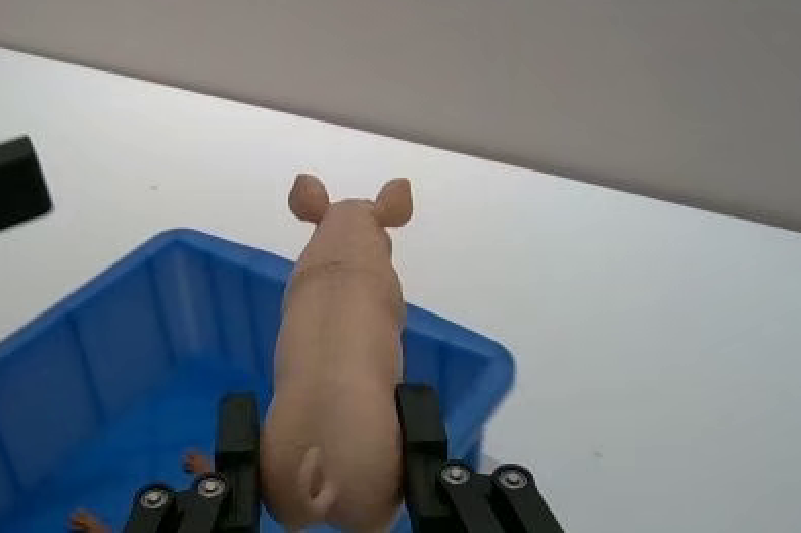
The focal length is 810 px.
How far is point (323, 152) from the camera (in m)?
0.583
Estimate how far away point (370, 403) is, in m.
0.162
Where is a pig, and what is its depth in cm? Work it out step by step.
Position in the image: (340, 344)
Edge pixels: (275, 373), (402, 378)
Apparent span = √((402 - 275)² + (378 - 373)²) = 127 px
True span ≈ 2.7 cm
Depth = focal length · true span / apparent span = 810 · 2.7 / 127 = 17.2 cm
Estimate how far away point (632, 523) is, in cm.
31.5
